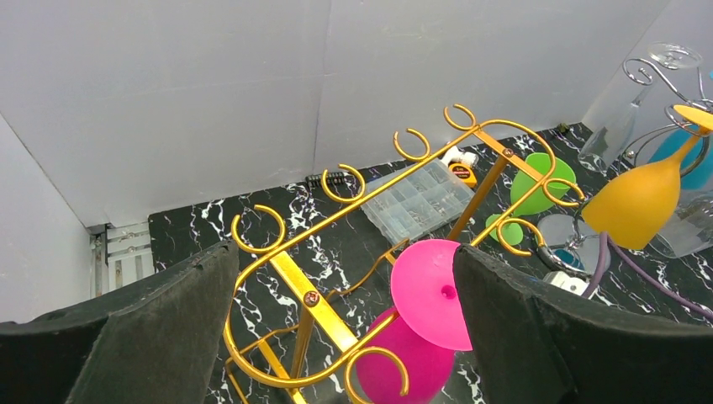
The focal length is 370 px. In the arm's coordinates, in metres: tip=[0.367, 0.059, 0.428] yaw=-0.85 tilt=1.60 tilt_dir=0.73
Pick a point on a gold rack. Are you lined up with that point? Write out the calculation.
Gold rack: at (318, 313)
Going straight down, the gripper lands at: (326, 328)
Gap right in the image ≈ -0.005 m
Gap up in the image ≈ 0.008 m
Image right, in the arm's axes = (cos(yaw), sin(yaw)) = (cos(-0.85), sin(-0.85)) = (0.660, -0.751)
Image up, in the arm's axes = (-sin(yaw), cos(yaw)) = (0.751, 0.660)
Move = gap right × image right + gap up × image up = -0.005 × (0.660, -0.751) + 0.008 × (0.751, 0.660) = (0.003, 0.009) m
Goal = tip + move = (0.367, 0.059) + (0.003, 0.009) = (0.370, 0.068) m
Distance to move = √(0.003² + 0.009²) = 0.009 m
Lined up (within 0.02 m)? 0.009 < 0.02, so yes
